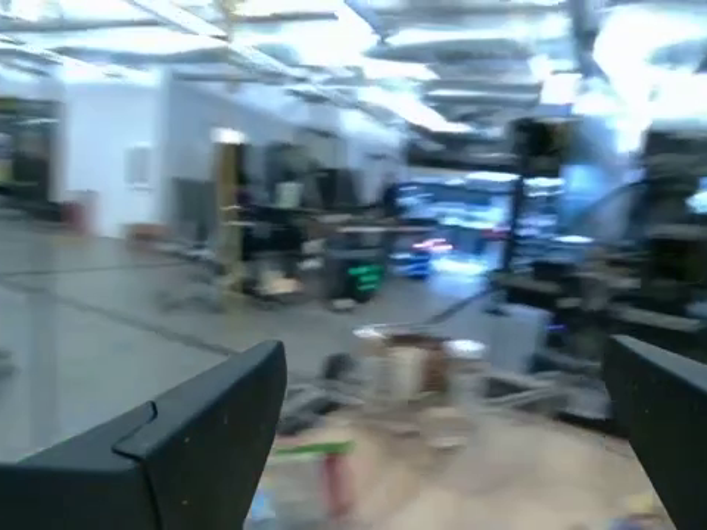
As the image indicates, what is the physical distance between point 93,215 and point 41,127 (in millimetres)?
1004

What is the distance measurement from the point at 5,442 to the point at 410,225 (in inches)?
150.83

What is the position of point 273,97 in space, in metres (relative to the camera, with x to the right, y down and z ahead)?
(-0.817, -1.722, 5.017)

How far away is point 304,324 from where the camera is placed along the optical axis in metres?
3.95

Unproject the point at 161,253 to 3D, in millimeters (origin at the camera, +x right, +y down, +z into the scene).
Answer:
(-1989, -114, 5158)

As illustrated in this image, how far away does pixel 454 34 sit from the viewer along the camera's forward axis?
4.35 m

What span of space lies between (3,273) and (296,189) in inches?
102.35

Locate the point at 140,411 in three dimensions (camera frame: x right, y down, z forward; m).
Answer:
(-0.032, 0.022, 0.074)

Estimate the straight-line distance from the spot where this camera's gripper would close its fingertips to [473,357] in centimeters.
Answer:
51.2

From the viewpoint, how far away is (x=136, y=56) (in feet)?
16.71

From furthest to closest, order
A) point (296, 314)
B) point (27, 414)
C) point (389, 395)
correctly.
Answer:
point (296, 314)
point (27, 414)
point (389, 395)

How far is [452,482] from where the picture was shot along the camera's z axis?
0.49m

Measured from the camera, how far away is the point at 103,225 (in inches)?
210.15

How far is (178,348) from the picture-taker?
314.4 cm

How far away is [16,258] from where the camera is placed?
4.76 m

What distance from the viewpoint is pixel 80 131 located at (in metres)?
5.25

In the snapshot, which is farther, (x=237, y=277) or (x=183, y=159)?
(x=183, y=159)

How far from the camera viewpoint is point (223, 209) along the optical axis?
13.102 ft

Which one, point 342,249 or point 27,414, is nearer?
point 27,414

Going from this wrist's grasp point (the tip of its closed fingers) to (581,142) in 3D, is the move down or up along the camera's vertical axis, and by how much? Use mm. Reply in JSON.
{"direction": "up", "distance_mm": 316}

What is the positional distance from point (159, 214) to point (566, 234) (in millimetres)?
4852

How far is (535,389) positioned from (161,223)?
5101mm

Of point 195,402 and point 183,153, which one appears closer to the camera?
point 195,402

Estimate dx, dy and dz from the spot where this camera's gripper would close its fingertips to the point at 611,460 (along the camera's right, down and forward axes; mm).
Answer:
(304, 225, 457)

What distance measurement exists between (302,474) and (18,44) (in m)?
6.05

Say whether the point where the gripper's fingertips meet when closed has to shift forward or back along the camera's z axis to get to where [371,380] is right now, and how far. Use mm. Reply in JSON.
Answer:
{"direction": "forward", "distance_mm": 474}

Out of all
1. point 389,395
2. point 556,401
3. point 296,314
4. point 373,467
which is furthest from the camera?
point 296,314
